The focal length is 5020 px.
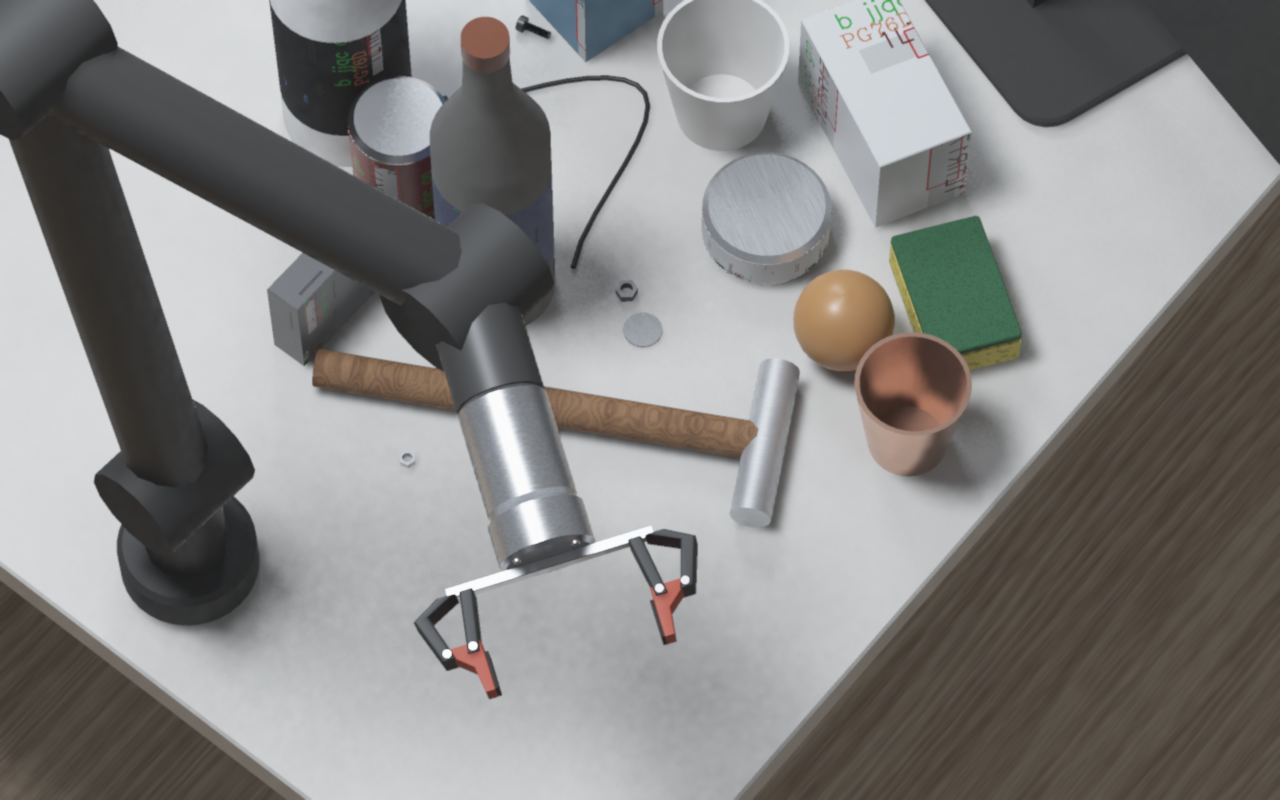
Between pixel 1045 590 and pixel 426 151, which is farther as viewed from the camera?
pixel 1045 590

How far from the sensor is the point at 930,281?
326.6 cm

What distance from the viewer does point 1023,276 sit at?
130.15 inches

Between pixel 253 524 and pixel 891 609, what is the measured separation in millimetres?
409

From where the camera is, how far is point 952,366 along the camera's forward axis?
3.199m

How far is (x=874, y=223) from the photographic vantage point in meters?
3.320

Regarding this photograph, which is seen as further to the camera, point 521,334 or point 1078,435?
point 1078,435

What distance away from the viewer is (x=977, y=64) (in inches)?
133.01

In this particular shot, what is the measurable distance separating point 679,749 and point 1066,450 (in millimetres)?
940

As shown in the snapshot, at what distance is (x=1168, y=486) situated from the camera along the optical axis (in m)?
3.997

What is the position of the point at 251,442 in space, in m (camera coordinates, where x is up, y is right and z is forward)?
(-0.027, -0.251, 3.248)

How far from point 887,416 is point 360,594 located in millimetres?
361

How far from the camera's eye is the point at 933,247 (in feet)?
10.756

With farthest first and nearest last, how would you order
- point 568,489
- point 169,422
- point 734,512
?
point 734,512 > point 169,422 > point 568,489

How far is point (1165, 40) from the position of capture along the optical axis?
133.08 inches

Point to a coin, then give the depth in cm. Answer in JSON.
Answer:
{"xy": [642, 330], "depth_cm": 328.5}

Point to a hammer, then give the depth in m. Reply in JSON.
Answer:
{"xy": [618, 418], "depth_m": 3.229}

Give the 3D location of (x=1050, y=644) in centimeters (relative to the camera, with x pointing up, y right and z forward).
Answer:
(-19.1, 32.1, 393.2)

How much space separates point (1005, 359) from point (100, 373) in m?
0.635
